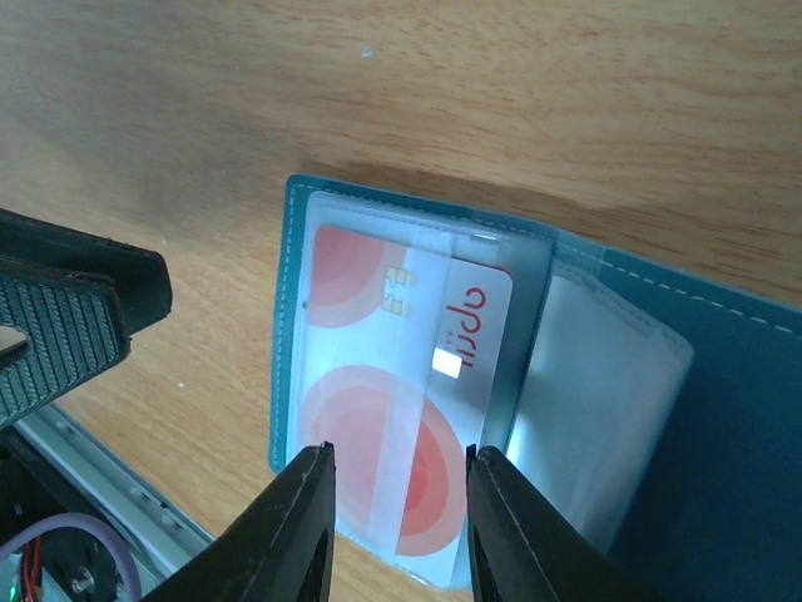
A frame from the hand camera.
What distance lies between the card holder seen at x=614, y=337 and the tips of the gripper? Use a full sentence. The card holder seen at x=614, y=337 sits 2.0 inches from the gripper's fingertips.
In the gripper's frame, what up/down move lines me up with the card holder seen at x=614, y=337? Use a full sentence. The up/down move of the end effector in its own frame that lines it up with the card holder seen at x=614, y=337 is 0.8 inches up.
